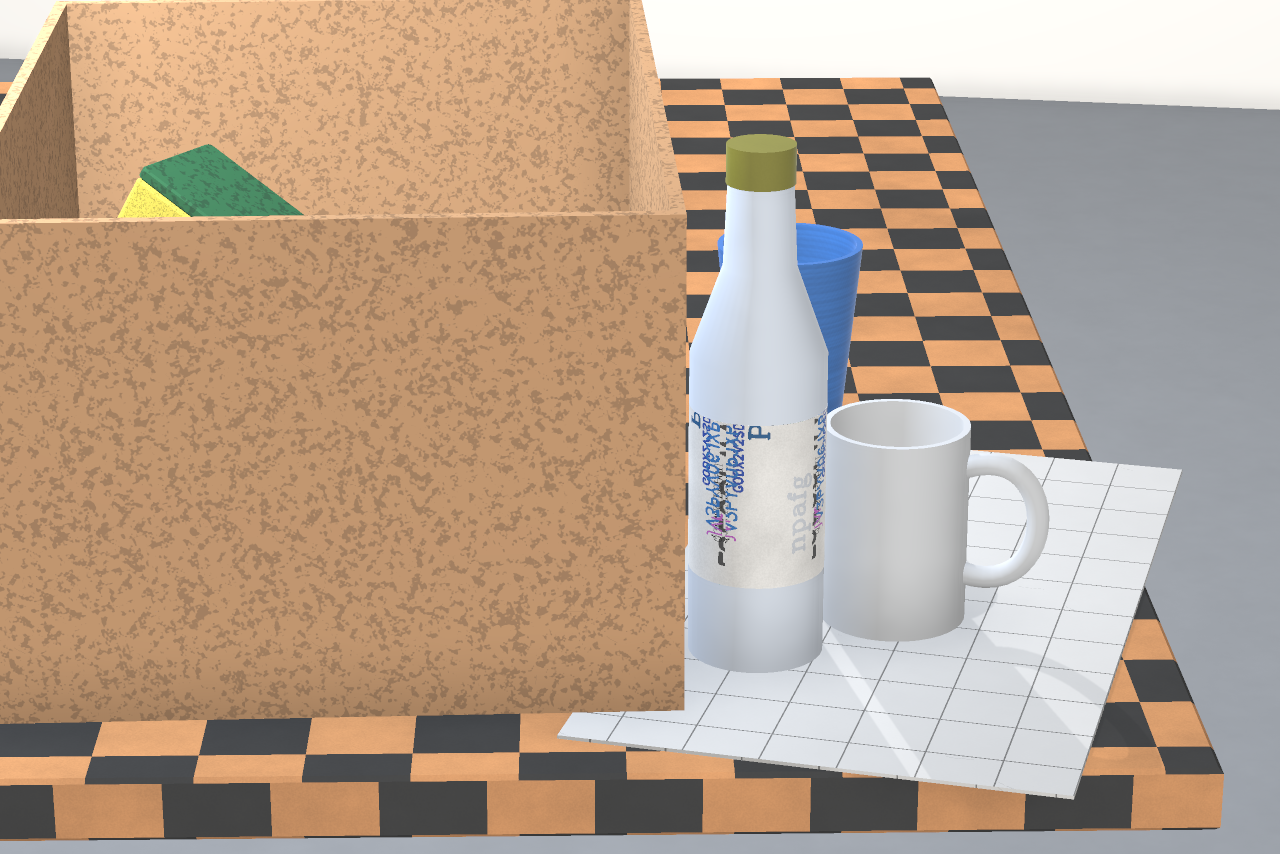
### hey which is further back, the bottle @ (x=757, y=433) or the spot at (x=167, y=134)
the spot at (x=167, y=134)

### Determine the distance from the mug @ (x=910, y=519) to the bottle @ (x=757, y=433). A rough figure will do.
0.1 m

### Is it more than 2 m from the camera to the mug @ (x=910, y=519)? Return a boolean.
false

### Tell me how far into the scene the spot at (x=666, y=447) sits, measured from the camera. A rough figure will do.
1.4 m

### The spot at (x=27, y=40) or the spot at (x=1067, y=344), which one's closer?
the spot at (x=1067, y=344)

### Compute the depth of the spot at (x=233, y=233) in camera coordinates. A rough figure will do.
1.3 m

